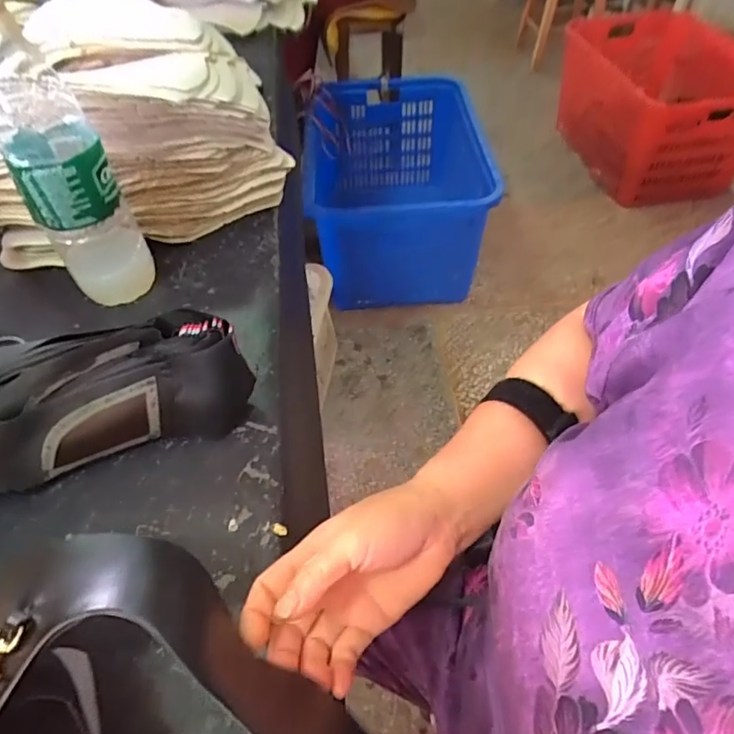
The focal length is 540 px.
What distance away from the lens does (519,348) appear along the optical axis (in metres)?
1.36

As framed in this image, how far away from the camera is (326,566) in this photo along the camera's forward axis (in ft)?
0.86

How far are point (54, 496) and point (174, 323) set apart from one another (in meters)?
0.14

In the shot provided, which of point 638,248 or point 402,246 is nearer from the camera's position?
point 402,246

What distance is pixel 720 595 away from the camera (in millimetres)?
173

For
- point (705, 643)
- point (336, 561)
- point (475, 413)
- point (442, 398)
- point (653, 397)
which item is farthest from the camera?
point (442, 398)

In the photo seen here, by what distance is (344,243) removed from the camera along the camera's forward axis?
4.055ft

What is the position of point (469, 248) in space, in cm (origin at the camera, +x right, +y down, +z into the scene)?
(25.6, -29.7, 136.6)

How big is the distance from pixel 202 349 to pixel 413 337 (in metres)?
1.07

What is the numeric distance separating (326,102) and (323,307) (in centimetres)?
71.7

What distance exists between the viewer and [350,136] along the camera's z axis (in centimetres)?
156.4

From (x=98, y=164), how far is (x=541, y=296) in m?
1.26

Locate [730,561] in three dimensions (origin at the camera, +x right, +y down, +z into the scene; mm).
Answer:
(114, 61, 172)

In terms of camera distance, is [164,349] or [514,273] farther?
[514,273]

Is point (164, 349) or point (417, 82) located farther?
point (417, 82)

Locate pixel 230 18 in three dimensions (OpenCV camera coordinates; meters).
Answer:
(-0.207, -0.528, 0.825)

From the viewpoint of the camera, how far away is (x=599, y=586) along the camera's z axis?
21.0 cm

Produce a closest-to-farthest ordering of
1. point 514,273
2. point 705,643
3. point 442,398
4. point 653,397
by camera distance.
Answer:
point 705,643 → point 653,397 → point 442,398 → point 514,273

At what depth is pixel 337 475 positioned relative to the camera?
1154 millimetres

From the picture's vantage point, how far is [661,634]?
178 mm

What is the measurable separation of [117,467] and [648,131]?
162.3cm

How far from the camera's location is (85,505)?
0.35m

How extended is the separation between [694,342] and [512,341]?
46.49 inches
